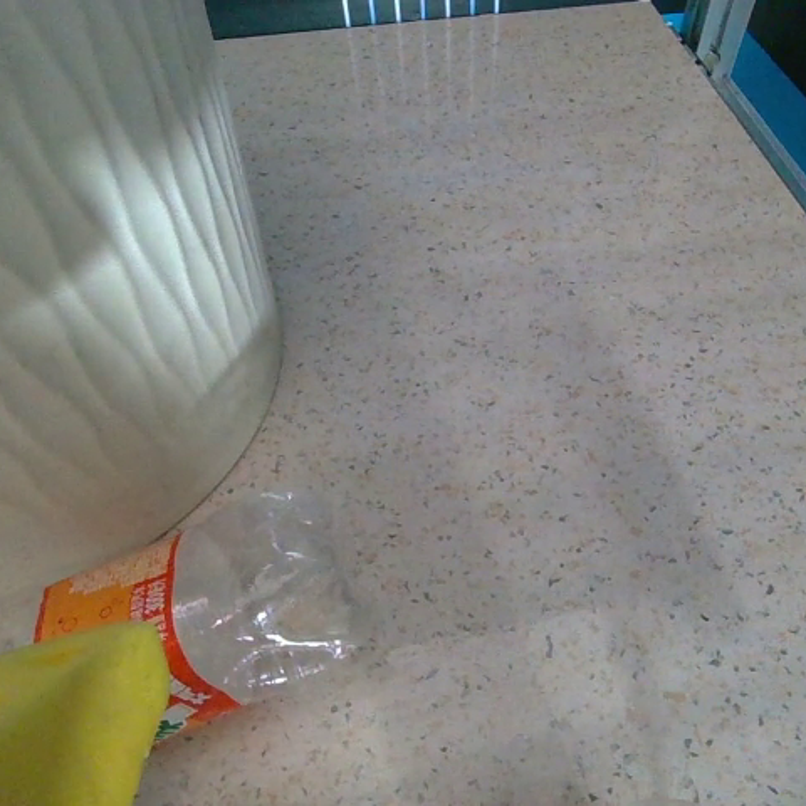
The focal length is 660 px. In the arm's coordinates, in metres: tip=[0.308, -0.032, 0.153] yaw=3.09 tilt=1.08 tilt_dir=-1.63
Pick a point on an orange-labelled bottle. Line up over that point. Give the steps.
Orange-labelled bottle: at (225, 613)
Going straight down, the gripper lands at: (479, 779)
Gap right in the image ≈ -0.072 m
Gap up in the image ≈ 0.034 m
Image right, in the arm's axes = (cos(yaw), sin(yaw)) = (cos(3.09), sin(3.09)) = (-0.999, 0.052)
Image up, in the arm's axes = (-sin(yaw), cos(yaw)) = (-0.052, -0.999)
Move = gap right * image right + gap up * image up = -0.072 * (-0.999, 0.052) + 0.034 * (-0.052, -0.999) = (0.070, -0.038) m
Target = tip + move = (0.308, -0.032) + (0.070, -0.038) = (0.378, -0.070) m
Length of the move = sqrt(0.070^2 + (-0.038)^2) = 0.080 m
Lined up to begin with (within 0.02 m)? 0.080 >= 0.02, so no
